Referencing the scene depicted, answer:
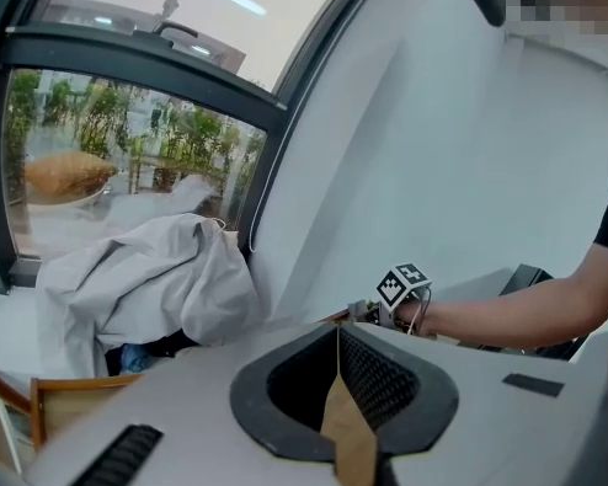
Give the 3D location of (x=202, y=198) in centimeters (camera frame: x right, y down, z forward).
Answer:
(-42.2, -17.7, 72.4)

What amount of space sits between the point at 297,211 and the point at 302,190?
58 millimetres

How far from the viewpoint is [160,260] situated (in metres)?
0.431

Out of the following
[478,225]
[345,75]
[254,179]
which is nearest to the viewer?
[345,75]

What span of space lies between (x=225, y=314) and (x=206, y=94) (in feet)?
1.769

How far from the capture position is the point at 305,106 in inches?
18.66

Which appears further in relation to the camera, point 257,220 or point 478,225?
point 478,225

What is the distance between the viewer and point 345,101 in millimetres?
387

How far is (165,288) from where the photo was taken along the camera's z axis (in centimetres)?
38.8

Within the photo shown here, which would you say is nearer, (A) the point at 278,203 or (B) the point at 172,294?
(B) the point at 172,294

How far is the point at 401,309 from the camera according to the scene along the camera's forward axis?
11.76 inches

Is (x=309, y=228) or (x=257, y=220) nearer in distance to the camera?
(x=309, y=228)

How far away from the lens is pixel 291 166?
520 millimetres

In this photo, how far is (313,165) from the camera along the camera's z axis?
0.461m

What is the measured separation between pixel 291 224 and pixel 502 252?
117.4 centimetres

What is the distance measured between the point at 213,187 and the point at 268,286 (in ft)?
1.668

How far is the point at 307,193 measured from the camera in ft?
1.567

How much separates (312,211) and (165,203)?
558 mm

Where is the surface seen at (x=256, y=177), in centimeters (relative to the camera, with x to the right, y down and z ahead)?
(-16.5, -22.0, 61.1)

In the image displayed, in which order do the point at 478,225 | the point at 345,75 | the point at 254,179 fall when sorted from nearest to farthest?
1. the point at 345,75
2. the point at 254,179
3. the point at 478,225

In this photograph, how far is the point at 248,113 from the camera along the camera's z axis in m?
0.454

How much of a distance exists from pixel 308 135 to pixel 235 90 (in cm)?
23.2

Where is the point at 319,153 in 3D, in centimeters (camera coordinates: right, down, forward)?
(3.5, -23.1, 44.6)
